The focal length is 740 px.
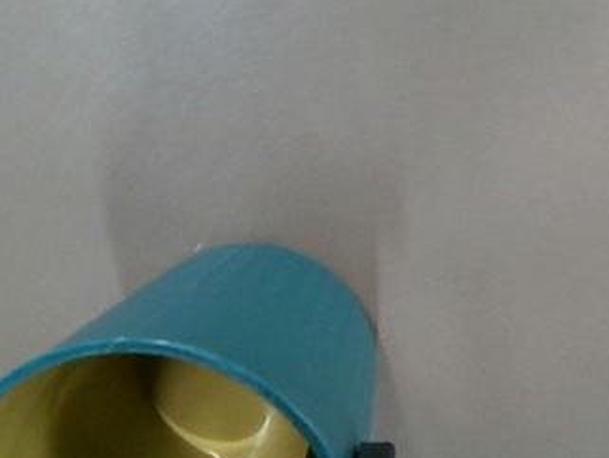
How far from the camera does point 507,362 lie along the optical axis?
0.752 ft

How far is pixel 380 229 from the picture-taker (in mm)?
224

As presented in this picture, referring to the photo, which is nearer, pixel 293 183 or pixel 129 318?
pixel 129 318

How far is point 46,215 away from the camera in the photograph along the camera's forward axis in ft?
0.74

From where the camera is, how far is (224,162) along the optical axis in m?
0.22

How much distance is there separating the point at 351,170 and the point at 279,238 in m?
0.03

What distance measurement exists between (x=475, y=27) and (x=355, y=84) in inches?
1.55

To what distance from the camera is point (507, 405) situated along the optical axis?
0.23m

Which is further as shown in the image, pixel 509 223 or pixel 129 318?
pixel 509 223

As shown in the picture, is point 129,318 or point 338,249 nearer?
point 129,318

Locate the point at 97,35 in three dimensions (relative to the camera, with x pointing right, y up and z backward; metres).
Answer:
(-0.059, 0.056, -0.218)

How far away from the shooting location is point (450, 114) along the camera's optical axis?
217 mm

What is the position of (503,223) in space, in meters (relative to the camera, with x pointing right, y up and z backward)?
(0.062, 0.002, -0.222)

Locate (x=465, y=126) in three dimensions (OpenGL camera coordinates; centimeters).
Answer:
(4.9, 3.1, -21.8)

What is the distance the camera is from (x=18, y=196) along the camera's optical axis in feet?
0.74

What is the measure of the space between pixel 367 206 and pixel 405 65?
0.04m

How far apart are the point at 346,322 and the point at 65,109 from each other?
0.10 m

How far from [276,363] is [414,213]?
91mm

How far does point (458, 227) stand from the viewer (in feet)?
0.73

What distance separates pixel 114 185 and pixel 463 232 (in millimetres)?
105

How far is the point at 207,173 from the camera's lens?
0.22 metres
